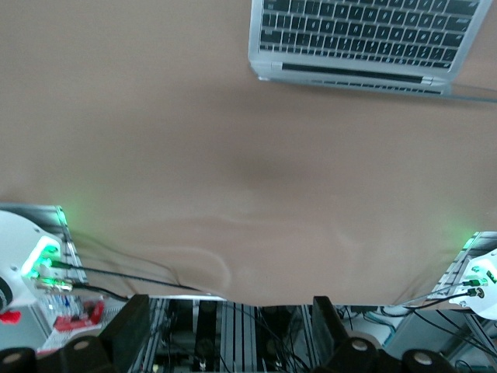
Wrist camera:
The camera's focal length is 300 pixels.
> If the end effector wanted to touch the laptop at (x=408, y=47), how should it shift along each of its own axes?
right by 22.3 cm, up by 23.4 cm, forward by 26.3 cm
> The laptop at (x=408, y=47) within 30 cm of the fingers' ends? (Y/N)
N
